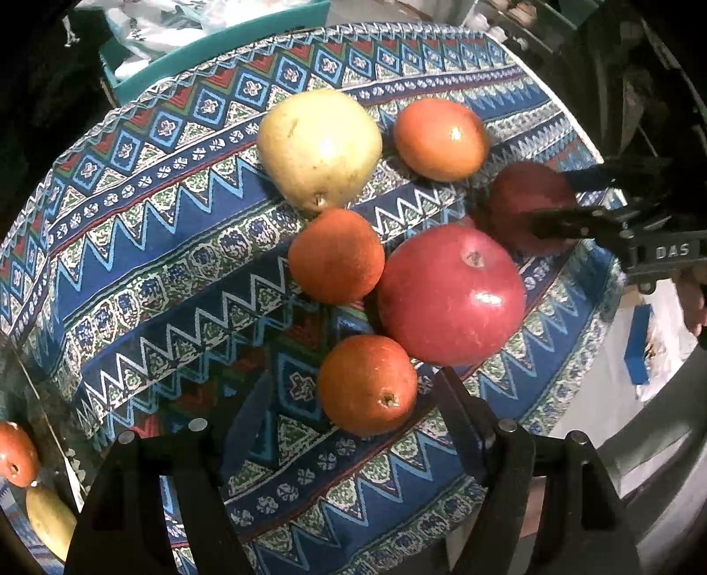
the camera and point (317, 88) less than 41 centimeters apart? yes
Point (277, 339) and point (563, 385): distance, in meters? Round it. The distance is about 0.19 meters.
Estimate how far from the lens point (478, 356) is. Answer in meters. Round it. About 0.11 meters from the camera.
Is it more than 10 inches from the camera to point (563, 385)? no
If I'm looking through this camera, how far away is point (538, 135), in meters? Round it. It's 0.22 meters away.
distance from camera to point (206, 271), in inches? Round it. It's about 5 inches away.
